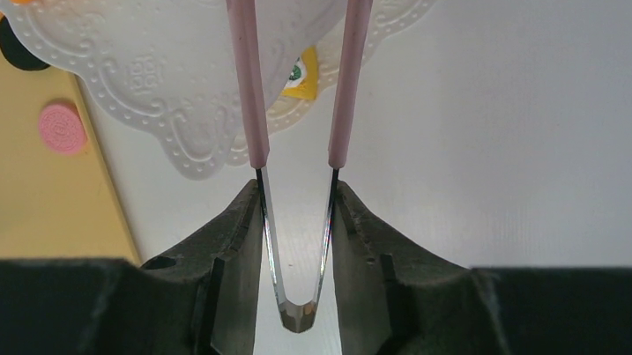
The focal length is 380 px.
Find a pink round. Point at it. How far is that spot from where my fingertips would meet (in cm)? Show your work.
Where the fingertips would meet: pixel (298, 187), depth ≈ 14.9 cm
Pink round: pixel (59, 122), depth ≈ 32.4 cm
Forward = object depth − fingertip depth = 32.4 − 14.9 = 17.5 cm
Right of the fingertips ≈ -20.8 cm
Down from the fingertips ≈ -3.6 cm
Distance = √(forward² + right² + down²) = √(17.5² + (-20.8)² + (-3.6)²) = 27.4 cm
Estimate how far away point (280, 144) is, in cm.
31.0
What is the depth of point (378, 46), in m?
0.283
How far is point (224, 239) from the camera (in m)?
0.087
